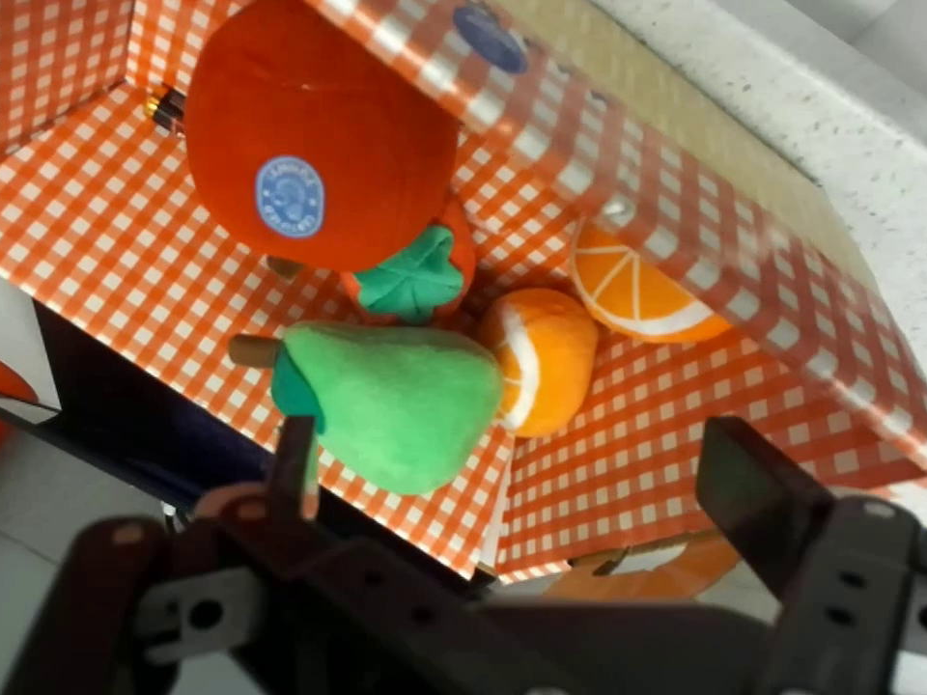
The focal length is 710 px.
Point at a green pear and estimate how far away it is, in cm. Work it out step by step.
Position in the image: (395, 405)
Edge pixels: (272, 384), (491, 425)
Apparent span = √((491 - 272)² + (425 - 384)²) = 223 px
True span ≈ 8.5 cm
Depth = focal length · true span / apparent span = 710 · 8.5 / 223 = 27.1 cm
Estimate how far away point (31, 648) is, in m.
0.09
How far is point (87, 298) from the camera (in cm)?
25.4
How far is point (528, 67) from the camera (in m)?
0.15
